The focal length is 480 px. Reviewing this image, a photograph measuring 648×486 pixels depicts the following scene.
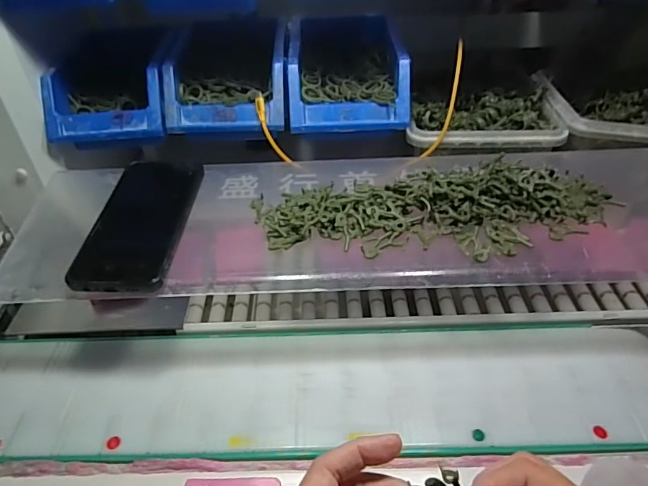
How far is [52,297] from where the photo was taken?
0.38 m

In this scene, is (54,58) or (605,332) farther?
(54,58)

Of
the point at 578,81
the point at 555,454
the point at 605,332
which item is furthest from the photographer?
the point at 578,81

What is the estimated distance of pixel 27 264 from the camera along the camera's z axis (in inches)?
15.49

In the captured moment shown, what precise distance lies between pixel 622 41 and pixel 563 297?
31.1cm

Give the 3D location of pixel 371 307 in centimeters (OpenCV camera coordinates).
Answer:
(4.8, 6.7, 48.1)

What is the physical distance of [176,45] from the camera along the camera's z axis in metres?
0.53

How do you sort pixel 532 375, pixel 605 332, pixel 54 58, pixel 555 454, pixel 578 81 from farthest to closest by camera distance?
pixel 578 81
pixel 54 58
pixel 605 332
pixel 532 375
pixel 555 454

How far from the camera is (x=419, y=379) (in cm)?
40.0

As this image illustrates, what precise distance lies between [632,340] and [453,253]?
199 millimetres

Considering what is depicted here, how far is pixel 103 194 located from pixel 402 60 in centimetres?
31.9

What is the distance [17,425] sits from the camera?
37.3cm

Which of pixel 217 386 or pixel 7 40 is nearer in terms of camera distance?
pixel 217 386

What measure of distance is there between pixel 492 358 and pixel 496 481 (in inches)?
7.27

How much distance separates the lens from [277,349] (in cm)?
42.9

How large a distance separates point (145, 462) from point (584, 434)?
33.9 cm

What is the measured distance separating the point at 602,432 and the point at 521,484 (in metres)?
0.17

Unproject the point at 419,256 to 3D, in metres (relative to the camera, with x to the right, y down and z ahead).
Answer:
(0.077, 0.012, 0.388)

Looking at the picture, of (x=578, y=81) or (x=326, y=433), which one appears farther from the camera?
(x=578, y=81)

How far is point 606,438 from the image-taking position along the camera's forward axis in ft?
1.18

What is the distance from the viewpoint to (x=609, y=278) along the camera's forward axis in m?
0.49

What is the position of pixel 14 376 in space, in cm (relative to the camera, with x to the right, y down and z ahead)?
(-27.1, 11.8, 40.7)

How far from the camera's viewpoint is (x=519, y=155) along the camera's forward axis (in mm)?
506
